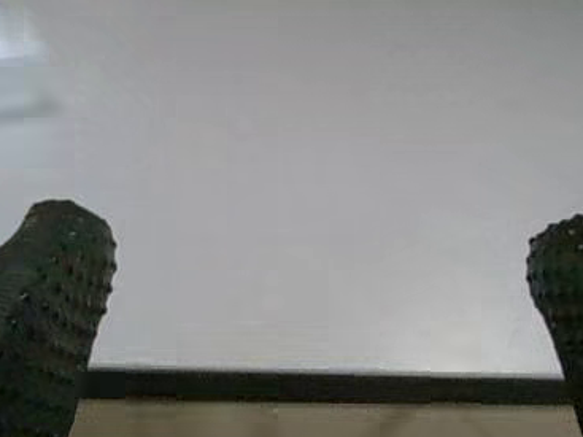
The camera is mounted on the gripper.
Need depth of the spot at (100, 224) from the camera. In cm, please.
9.6 centimetres
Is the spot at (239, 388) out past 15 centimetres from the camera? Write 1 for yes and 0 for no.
1
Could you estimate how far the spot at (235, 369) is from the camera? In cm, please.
21.4 centimetres
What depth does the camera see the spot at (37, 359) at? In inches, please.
2.8 inches
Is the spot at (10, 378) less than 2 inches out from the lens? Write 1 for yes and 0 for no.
0
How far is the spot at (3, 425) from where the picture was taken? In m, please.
0.064 metres
